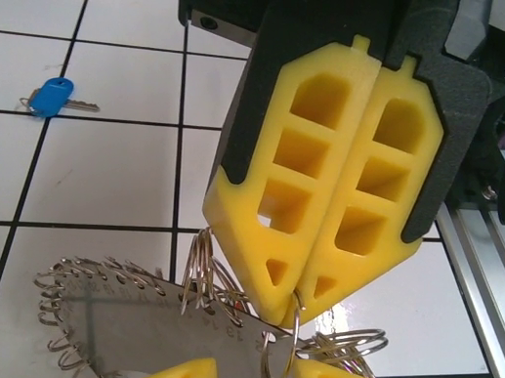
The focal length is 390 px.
In this picture, how far from the camera is the blue key @ [51, 98]?
[A] 36.1 inches [B] 11.7 inches [C] 20.6 inches [D] 6.7 inches
[B]
The blue key @ [51, 98] width?
[A] 0.9 inches [B] 0.5 inches
[A]
